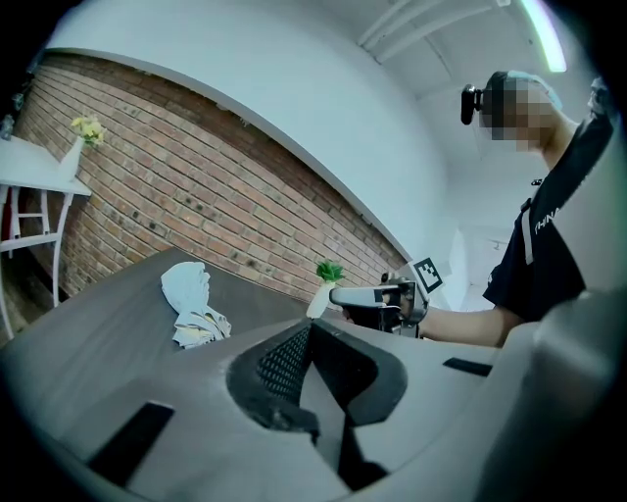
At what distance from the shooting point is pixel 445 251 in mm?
1232

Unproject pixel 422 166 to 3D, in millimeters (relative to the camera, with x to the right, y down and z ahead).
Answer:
(1055, -769, 1110)

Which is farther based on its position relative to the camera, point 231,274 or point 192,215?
point 231,274

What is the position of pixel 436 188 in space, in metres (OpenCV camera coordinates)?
(1.391, -0.650, 1.301)

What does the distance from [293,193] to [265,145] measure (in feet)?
0.961

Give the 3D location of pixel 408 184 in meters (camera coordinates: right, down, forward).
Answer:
(0.770, -0.498, 1.013)

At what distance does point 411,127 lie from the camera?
985mm

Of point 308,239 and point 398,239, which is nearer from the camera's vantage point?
point 308,239

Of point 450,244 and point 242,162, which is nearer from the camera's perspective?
point 242,162

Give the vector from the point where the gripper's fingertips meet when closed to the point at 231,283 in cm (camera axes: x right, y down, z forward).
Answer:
(-34.9, 10.5, 46.5)

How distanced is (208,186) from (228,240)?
0.892 feet

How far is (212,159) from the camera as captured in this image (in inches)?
21.87

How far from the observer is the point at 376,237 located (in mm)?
1119

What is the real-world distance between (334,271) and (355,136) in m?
0.774

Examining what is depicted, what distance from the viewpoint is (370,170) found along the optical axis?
2.661 feet

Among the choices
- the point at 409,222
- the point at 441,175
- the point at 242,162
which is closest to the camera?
the point at 242,162

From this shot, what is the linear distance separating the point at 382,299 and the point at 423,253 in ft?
5.000

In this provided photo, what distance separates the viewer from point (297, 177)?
761 millimetres

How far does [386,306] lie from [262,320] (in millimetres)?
405

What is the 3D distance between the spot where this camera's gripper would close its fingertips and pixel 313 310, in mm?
617

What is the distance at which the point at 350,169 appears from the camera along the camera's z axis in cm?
74.2

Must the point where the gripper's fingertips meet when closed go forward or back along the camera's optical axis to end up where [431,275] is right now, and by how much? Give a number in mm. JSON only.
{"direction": "forward", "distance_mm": 90}

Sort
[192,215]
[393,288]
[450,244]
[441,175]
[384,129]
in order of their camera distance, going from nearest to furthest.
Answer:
[393,288], [192,215], [384,129], [450,244], [441,175]

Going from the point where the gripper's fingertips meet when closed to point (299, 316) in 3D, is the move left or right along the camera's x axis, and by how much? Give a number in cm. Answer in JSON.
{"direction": "left", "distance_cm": 6.5}

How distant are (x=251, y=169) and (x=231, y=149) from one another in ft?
0.460

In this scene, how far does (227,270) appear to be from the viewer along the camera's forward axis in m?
0.665

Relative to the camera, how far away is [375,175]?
0.834 metres
